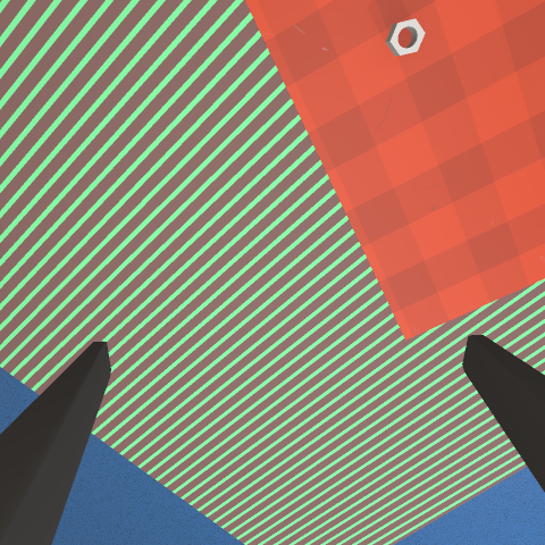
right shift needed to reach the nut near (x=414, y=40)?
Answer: yes
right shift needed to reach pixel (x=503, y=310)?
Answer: yes
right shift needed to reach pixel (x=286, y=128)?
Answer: yes
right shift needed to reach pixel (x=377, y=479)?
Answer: yes
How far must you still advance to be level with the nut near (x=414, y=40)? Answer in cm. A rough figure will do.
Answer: 20 centimeters
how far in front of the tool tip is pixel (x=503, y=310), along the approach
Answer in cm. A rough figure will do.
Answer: 20 centimeters
